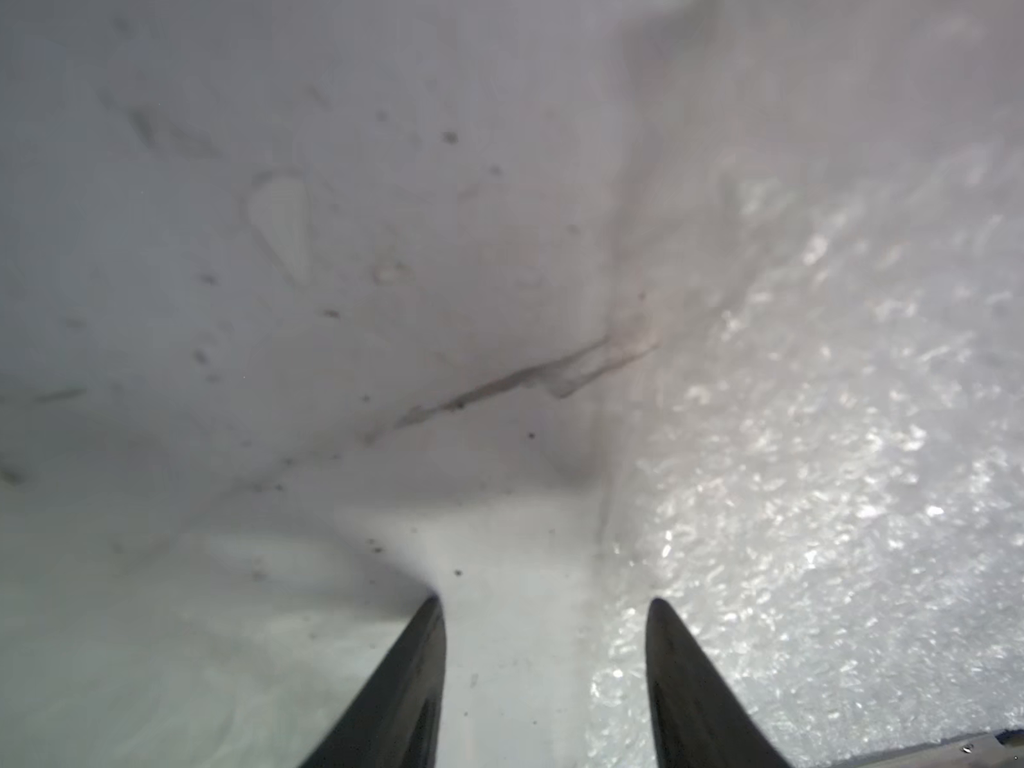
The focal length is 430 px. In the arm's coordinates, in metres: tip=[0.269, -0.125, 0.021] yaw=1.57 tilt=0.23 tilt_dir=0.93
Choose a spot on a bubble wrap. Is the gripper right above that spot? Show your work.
Bubble wrap: at (896, 492)
Where the gripper would land: (549, 589)
Error right in the image ≈ 0.083 m
Error up in the image ≈ 0.017 m
Image right, in the arm's axes = (cos(yaw), sin(yaw)) = (cos(1.57), sin(1.57)) = (0.001, 1.000)
Image up, in the arm's axes = (-sin(yaw), cos(yaw)) = (-1.000, 0.001)
Move = error right · image right + error up · image up = 0.083 · (0.001, 1.000) + 0.017 · (-1.000, 0.001) = (-0.017, 0.083) m
New position = tip + move = (0.269, -0.125) + (-0.017, 0.083) = (0.252, -0.042) m
Distance to move = √((-0.017)² + 0.083²) = 0.085 m
Lined up (within 0.02 m)? 0.085 ≥ 0.02, so no
